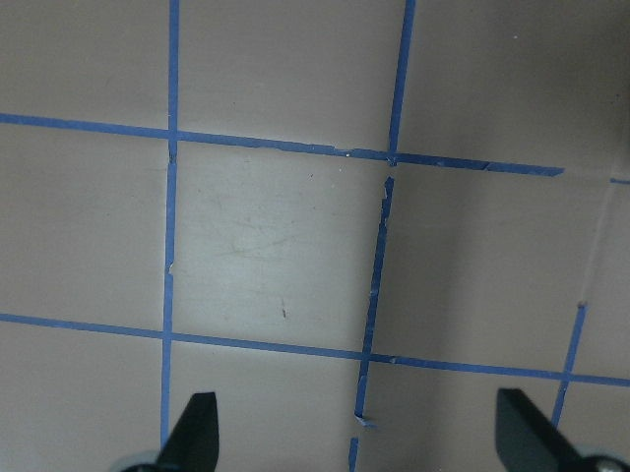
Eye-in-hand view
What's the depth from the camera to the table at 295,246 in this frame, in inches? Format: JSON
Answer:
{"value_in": 20.7}
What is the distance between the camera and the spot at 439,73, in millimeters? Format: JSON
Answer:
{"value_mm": 477}
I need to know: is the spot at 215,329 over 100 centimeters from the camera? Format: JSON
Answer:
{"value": false}
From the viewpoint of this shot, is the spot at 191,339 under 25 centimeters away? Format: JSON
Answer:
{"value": false}
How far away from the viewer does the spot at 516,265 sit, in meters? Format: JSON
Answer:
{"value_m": 0.520}
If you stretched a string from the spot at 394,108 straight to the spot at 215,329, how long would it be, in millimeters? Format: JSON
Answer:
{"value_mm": 332}
